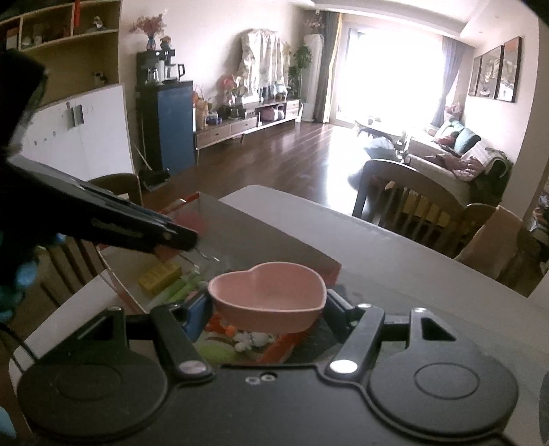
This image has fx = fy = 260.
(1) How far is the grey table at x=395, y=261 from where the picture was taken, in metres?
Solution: 0.497 metres.
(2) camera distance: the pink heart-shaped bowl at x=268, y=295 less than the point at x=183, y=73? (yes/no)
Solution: Yes.
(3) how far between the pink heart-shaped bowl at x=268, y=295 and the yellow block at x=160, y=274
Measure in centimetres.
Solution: 29.9 centimetres.
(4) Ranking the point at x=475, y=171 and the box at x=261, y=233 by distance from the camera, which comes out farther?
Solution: The point at x=475, y=171.
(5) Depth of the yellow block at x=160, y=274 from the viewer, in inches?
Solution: 15.2 inches.
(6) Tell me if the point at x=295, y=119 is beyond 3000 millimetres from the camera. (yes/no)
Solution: Yes.
